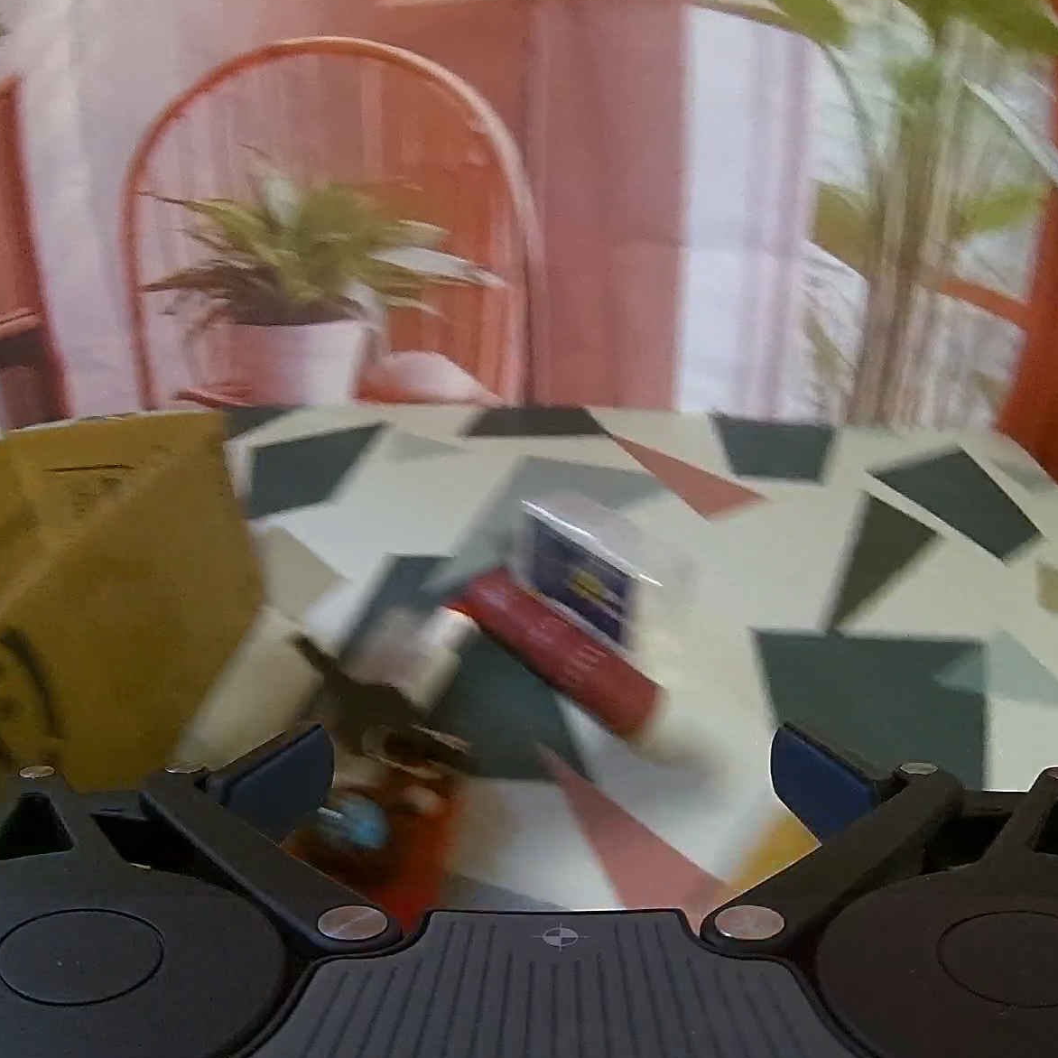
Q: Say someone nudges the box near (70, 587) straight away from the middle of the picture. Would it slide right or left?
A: left
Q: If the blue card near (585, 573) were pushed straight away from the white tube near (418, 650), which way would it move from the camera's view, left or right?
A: right
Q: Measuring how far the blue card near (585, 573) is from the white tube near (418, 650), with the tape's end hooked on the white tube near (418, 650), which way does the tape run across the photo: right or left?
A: right
